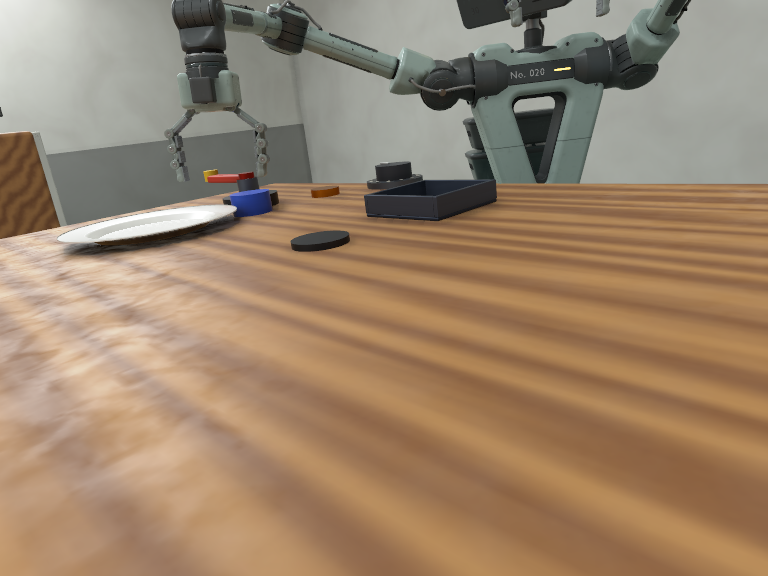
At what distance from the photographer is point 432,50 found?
3.411m

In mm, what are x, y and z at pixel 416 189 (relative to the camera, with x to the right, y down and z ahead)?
(49, -148, 822)

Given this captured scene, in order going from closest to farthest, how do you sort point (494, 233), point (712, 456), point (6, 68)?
1. point (712, 456)
2. point (494, 233)
3. point (6, 68)

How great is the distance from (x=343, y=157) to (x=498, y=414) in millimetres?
4191

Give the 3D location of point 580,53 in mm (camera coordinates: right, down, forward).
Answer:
(419, -500, 1165)

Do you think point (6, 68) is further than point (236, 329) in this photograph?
Yes

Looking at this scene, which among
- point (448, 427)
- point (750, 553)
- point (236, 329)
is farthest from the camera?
point (236, 329)

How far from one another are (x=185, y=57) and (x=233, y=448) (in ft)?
2.520

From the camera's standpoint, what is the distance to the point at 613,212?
609 millimetres

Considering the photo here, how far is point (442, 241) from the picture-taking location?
0.573m

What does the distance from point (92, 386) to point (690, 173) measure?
286.4 centimetres

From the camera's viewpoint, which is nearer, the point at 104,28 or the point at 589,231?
the point at 589,231

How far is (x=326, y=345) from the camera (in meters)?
0.344

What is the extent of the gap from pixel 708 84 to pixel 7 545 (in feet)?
9.603

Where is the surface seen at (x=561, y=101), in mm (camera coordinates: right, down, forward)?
(400, -420, 1231)

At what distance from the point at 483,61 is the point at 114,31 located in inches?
123.88

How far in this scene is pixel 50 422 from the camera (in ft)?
0.946

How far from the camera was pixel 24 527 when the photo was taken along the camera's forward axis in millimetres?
209

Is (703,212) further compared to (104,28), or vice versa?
(104,28)

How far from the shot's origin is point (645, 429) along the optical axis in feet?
0.728

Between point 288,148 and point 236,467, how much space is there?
4425mm

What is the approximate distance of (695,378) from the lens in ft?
0.836

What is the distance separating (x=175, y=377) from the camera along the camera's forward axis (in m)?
0.324
